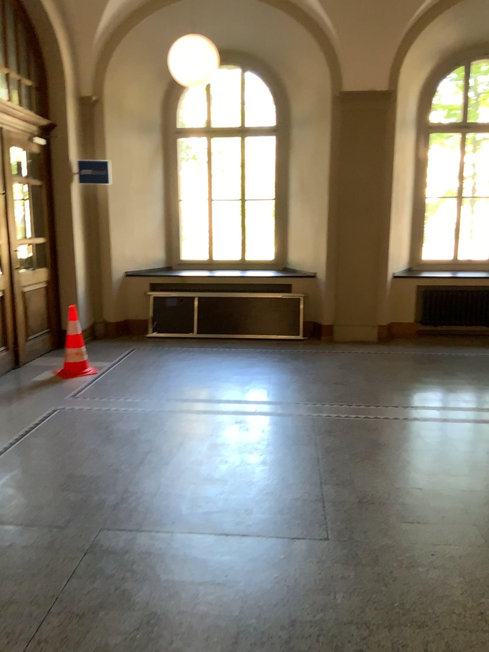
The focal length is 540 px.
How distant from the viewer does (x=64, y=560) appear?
2.61m

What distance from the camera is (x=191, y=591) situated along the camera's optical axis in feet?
7.84

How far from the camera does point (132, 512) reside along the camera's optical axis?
305 cm

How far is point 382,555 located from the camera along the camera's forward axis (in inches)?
104

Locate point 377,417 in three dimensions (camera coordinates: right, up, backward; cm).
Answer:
(111, -82, -451)

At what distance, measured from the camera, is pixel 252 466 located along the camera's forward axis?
11.9 ft

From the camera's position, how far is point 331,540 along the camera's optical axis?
2779 millimetres

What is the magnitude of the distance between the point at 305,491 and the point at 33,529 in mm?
1546

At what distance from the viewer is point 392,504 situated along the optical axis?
3.12m

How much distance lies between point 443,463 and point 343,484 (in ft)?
2.56

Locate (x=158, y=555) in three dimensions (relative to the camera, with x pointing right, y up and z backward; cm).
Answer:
(-42, -115, -264)

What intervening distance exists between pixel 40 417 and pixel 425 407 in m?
3.28

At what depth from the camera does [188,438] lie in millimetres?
4082

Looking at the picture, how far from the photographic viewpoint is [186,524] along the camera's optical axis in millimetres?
2912

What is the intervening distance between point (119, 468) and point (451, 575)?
6.83ft

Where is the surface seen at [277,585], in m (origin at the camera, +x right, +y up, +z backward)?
(0.15, -1.19, -2.43)
